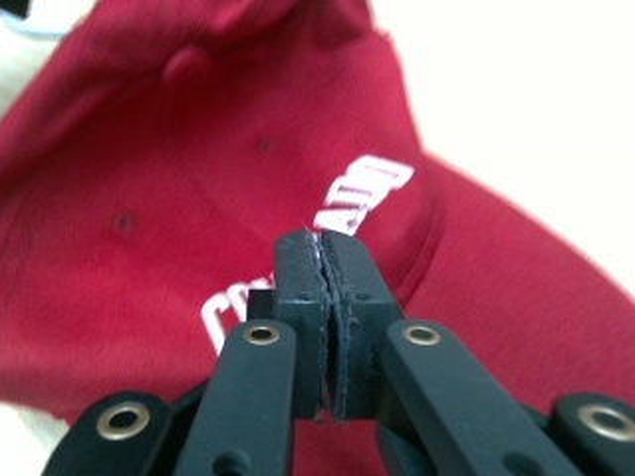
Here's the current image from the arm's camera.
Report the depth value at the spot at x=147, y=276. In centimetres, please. 15.6 centimetres.
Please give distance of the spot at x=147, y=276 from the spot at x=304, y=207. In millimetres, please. roughly 67 millimetres
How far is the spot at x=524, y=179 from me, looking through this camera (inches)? Somewhere near 7.2 inches.
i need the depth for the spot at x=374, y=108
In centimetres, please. 19.6 centimetres from the camera.
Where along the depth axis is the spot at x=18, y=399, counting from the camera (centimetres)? Somewhere near 12.6 centimetres.
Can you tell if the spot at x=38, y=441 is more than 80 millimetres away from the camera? yes
